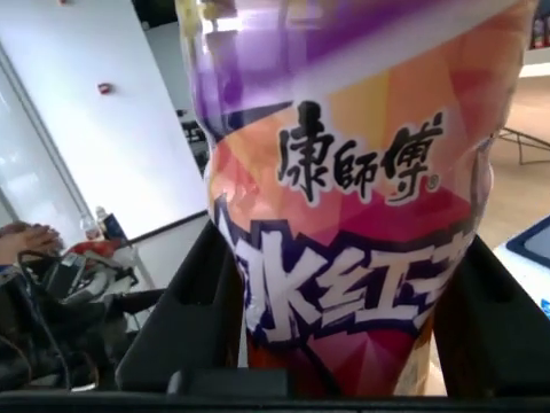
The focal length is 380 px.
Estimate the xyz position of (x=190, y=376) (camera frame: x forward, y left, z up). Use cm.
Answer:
(6.4, 1.4, -2.9)

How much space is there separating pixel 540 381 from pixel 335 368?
0.039 m

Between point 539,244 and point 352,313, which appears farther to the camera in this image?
point 539,244

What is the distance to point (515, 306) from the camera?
7.4 centimetres

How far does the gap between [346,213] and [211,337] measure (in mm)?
36

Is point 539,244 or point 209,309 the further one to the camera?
point 539,244

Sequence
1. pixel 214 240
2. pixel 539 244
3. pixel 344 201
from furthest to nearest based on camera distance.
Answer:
pixel 539 244 > pixel 214 240 > pixel 344 201

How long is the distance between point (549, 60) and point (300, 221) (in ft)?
2.300

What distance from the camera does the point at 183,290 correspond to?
85 mm

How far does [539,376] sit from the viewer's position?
6.1 centimetres

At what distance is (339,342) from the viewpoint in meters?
0.078

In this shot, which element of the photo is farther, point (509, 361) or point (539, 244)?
point (539, 244)

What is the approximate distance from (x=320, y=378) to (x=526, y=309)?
0.153 ft

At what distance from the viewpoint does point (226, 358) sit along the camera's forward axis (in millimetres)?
78

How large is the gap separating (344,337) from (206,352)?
2.8cm

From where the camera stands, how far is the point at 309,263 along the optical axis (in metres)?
0.068

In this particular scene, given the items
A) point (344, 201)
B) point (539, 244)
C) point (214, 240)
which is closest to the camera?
point (344, 201)

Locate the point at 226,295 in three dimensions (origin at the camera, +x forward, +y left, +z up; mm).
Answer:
(84, 11, -20)

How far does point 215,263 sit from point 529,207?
59.7 cm

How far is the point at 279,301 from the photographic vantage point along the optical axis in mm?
75

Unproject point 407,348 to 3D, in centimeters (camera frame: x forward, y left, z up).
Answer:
(8.1, -3.0, -3.2)

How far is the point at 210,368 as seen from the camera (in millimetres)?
65

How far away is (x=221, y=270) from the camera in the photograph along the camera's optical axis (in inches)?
3.56
